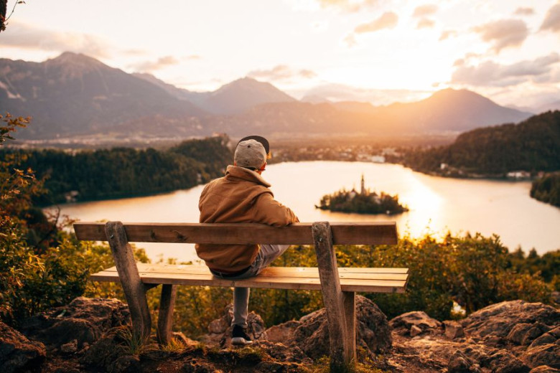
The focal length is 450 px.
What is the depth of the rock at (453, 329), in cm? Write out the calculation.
Edge pixels: (444, 330), (463, 330)
Real size: about 24.3 cm
Size in pixels = 463 - 444 = 19 px
Distance = focal length * real size / size in pixels = 450 * 24.3 / 19 = 575.5 cm
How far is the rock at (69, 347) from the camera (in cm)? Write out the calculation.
Edge pixels: (60, 349), (78, 342)
Real size: about 17.7 cm
Size in pixels = sqrt((78 - 60)^2 + (349 - 342)^2) = 19 px
Distance = focal length * real size / size in pixels = 450 * 17.7 / 19 = 419.2 cm
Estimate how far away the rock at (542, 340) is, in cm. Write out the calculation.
Edge pixels: (529, 346), (559, 339)
Real size: about 32.0 cm
Size in pixels = sqrt((559 - 529)^2 + (346 - 339)^2) = 31 px
Distance = focal length * real size / size in pixels = 450 * 32.0 / 31 = 464.5 cm
